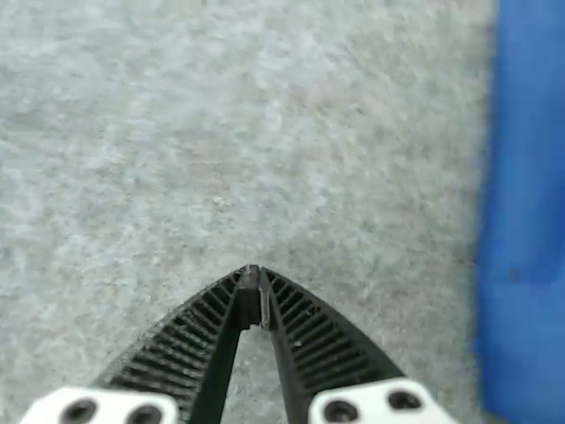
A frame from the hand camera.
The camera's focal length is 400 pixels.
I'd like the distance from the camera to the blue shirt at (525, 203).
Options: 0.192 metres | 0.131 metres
0.131 metres
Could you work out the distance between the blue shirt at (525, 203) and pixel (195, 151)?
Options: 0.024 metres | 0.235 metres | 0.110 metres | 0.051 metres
0.110 metres
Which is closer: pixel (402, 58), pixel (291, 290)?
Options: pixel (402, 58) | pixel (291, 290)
pixel (291, 290)
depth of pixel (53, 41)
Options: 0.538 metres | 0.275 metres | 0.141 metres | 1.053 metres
0.141 metres
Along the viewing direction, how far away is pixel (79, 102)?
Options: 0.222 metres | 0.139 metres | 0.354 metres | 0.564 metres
0.139 metres
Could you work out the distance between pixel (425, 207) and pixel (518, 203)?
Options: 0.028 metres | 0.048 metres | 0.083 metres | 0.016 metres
0.028 metres
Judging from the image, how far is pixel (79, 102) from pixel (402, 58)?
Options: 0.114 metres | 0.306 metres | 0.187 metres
0.114 metres
